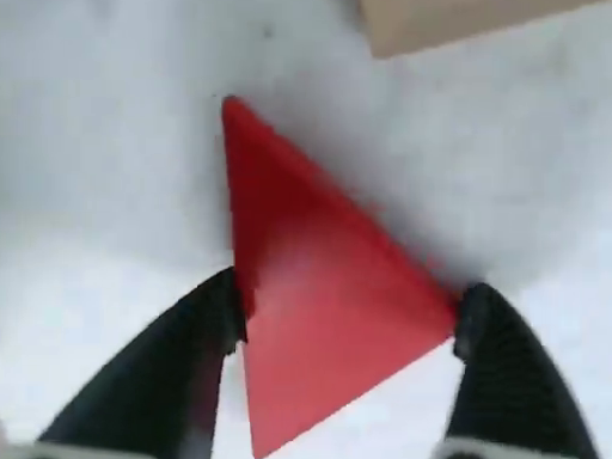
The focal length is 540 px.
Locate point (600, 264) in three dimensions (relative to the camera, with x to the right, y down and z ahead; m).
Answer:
(0.071, 0.008, 0.134)

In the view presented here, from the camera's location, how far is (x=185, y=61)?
0.105 m

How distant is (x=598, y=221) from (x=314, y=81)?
7.4 cm

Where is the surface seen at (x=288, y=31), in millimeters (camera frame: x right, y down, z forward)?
(-3, -38, 103)

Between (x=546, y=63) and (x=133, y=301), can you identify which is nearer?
(x=546, y=63)

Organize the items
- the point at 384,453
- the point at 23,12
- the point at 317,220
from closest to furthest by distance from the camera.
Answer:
the point at 23,12, the point at 317,220, the point at 384,453

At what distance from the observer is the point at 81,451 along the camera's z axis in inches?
3.09

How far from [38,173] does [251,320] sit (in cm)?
6.1

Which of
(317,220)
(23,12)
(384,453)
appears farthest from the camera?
(384,453)

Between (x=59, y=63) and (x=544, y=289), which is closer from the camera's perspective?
(x=59, y=63)

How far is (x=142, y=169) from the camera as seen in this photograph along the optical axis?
0.116 metres

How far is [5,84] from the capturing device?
0.347 ft

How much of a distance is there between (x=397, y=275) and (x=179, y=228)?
0.052 meters

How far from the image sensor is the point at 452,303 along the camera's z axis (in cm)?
13.4

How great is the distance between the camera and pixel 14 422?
17.3 centimetres

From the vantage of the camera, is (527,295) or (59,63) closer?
(59,63)

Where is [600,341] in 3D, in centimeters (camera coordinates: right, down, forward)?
(7.6, 2.9, 14.5)

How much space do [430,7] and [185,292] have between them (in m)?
0.085

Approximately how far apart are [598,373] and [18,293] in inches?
6.09

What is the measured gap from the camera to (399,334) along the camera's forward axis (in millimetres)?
135

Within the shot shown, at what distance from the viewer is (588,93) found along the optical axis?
113 mm

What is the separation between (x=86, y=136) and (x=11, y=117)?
0.015 metres

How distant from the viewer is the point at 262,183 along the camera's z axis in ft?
0.386
